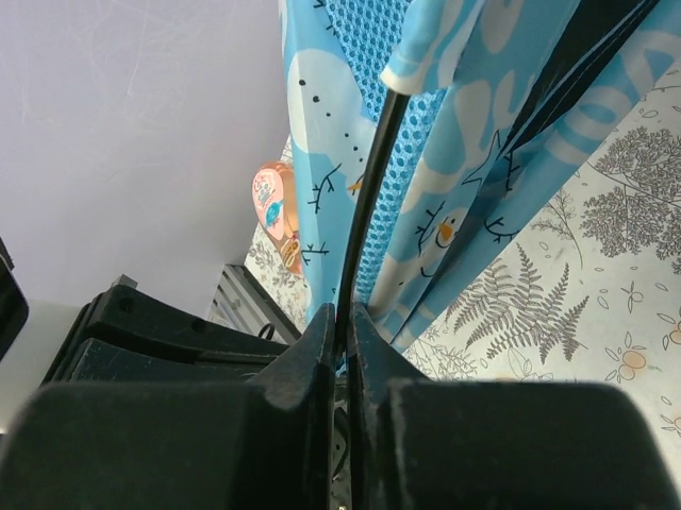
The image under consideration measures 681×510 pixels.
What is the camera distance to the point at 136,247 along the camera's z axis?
638 mm

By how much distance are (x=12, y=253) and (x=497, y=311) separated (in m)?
0.61

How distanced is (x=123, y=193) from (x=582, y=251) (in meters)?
0.58

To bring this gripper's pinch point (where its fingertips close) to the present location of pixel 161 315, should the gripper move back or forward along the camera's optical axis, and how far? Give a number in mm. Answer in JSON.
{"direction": "forward", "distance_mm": 38}

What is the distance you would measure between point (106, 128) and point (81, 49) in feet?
0.31

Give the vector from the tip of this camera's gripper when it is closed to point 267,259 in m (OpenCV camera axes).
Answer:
(-0.115, -0.019, 0.483)

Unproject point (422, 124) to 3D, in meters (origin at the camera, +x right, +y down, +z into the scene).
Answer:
(0.021, -0.036, 0.110)

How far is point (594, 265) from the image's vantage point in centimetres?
29.6

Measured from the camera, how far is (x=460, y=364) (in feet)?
1.21

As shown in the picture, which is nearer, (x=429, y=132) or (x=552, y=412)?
(x=552, y=412)

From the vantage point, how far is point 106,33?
497 millimetres

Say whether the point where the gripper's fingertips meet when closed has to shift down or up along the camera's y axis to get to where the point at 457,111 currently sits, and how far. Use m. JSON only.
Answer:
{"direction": "up", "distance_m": 0.058}

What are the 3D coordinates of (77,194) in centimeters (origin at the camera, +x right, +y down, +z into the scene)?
(-36.3, -8.8, 56.0)

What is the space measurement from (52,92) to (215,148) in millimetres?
210

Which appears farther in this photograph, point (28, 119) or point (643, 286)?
point (28, 119)

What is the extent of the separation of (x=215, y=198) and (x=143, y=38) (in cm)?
24.0

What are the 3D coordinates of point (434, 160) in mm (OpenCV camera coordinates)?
(25, -28, 116)

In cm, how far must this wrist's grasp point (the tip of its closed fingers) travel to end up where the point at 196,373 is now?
7.4

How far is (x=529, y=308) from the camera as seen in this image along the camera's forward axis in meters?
0.33

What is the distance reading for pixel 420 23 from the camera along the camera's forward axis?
0.08m

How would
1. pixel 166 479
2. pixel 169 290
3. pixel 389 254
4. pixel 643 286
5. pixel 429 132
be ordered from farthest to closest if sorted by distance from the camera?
pixel 169 290 > pixel 643 286 > pixel 389 254 > pixel 429 132 > pixel 166 479

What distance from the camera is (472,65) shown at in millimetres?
102

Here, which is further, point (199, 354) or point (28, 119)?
point (28, 119)

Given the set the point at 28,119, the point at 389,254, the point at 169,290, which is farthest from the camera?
the point at 169,290

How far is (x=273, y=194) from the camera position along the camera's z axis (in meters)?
0.55

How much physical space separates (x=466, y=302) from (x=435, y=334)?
44 mm

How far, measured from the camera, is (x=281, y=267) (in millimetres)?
601
